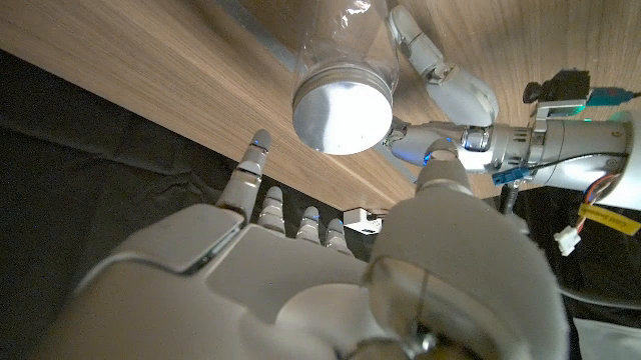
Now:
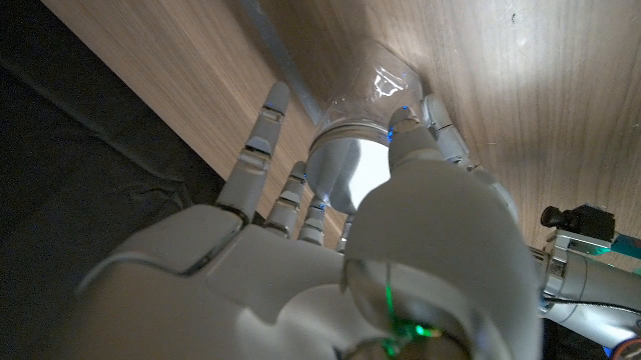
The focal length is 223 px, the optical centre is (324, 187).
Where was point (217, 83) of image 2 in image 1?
[186, 65]
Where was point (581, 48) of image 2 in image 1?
out of view
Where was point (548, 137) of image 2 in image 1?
[530, 5]
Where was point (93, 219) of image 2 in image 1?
[134, 227]
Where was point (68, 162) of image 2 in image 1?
[90, 188]
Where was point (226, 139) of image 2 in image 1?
[215, 118]
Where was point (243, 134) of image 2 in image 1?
[229, 108]
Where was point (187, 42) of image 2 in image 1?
[141, 33]
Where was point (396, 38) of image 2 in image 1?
out of view
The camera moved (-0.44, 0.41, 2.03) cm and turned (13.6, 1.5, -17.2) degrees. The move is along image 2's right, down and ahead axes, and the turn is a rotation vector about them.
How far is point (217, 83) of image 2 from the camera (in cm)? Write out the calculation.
Same point in image 1: (186, 65)
Lens distortion: small, but non-square pixels can throw off triangulation
Depth ≈ 26.5 cm
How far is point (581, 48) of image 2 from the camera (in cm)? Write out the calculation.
Same point in image 1: out of view, so can't triangulate
Depth ≈ 18.4 cm
